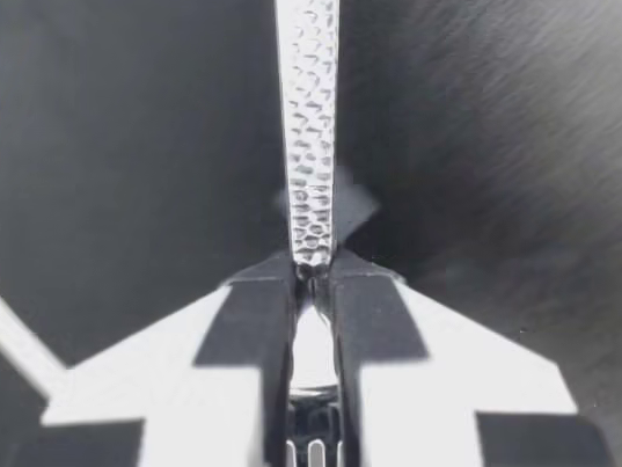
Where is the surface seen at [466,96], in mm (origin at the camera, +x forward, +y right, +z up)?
(176, 37, 33)

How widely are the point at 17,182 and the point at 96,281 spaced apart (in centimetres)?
3.3

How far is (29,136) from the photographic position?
193mm

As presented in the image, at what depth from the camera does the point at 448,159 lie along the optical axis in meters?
0.18

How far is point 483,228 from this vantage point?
0.601 ft

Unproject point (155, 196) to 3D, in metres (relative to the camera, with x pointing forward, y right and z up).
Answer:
(0.192, -0.040, 0.010)

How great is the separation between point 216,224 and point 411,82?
0.06 meters

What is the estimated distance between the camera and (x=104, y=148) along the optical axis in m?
0.19

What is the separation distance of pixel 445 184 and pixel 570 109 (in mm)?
34

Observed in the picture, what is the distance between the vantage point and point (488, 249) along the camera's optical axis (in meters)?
0.18

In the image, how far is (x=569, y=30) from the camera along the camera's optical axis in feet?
0.55

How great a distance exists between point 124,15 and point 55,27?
0.02 m

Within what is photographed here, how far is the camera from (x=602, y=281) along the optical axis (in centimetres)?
18.5

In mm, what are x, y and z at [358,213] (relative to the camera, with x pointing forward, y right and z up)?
(187, 12, 5)

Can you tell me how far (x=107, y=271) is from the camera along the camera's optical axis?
200 mm

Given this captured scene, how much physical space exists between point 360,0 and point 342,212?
52mm

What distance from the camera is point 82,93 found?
18.8 cm

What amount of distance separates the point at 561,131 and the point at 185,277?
0.10 m
